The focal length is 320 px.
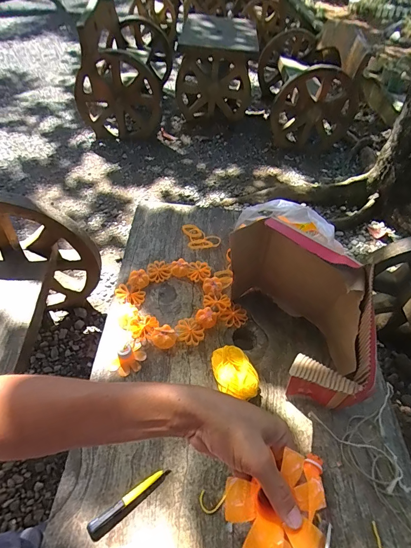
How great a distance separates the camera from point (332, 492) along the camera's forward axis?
1.796ft

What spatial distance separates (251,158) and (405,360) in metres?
1.98

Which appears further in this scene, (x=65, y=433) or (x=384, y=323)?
(x=384, y=323)

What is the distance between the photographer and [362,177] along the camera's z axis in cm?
219.7

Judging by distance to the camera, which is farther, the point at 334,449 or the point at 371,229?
the point at 371,229

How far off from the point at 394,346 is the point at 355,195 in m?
1.14

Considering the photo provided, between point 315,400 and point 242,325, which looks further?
point 242,325

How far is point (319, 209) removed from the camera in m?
2.29

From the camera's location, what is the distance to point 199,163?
261.9 centimetres

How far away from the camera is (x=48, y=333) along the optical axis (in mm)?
1459

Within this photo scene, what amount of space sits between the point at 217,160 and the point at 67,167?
1.18m

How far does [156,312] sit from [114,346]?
4.84 inches

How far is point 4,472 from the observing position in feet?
3.62

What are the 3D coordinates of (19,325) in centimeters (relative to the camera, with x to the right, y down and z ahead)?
(-59.7, 16.6, 103.3)

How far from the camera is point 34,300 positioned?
1.27 meters

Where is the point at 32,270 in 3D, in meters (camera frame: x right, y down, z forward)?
(-0.691, -0.012, 1.286)

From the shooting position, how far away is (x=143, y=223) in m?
0.96

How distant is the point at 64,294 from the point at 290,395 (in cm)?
123.0

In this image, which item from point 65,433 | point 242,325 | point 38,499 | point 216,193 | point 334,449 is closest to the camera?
point 65,433

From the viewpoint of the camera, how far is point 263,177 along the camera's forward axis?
2.56 m

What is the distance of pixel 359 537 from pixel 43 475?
1073mm

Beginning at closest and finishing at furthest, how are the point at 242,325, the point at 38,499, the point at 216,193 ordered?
the point at 242,325
the point at 38,499
the point at 216,193

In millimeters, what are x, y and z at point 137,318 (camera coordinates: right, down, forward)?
(-152, 100, 721)
